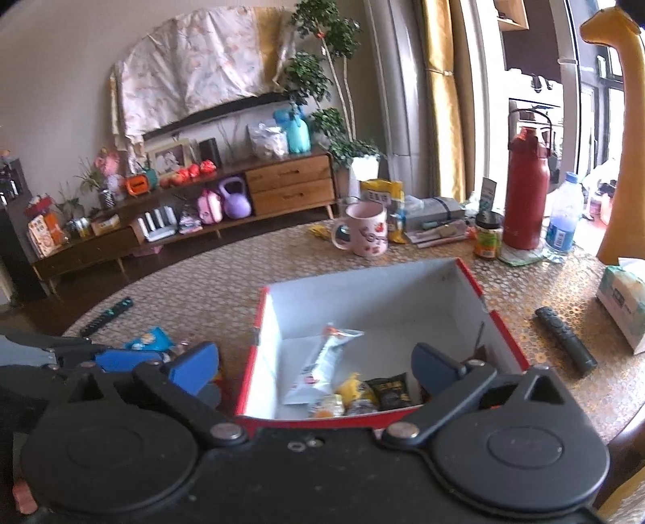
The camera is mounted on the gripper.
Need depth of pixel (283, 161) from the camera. 169.6 centimeters
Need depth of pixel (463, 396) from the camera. 6.6 centimeters
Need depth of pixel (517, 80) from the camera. 121.6 centimeters
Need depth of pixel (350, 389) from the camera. 32.9 centimeters
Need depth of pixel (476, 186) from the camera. 158.2 centimeters
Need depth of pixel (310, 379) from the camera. 34.6 centimeters
